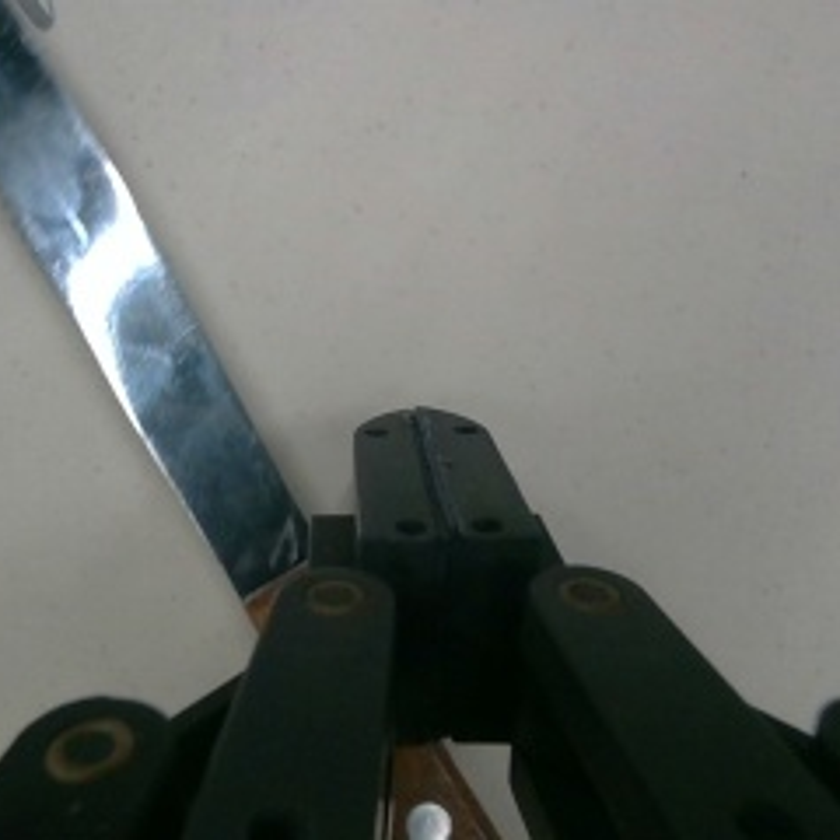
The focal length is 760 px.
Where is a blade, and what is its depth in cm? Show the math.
Position in the image: (57, 180)
Edge pixels: (70, 307), (159, 257)
Span in pixels = sqrt((159 - 70)^2 + (307 - 257)^2) = 102 px
Actual span ≈ 1.5 cm
Distance = focal length * actual span / span in pixels = 760 * 1.5 / 102 = 11.2 cm
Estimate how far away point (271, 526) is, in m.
0.108
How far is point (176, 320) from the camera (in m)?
0.112
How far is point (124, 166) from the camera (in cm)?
11.3
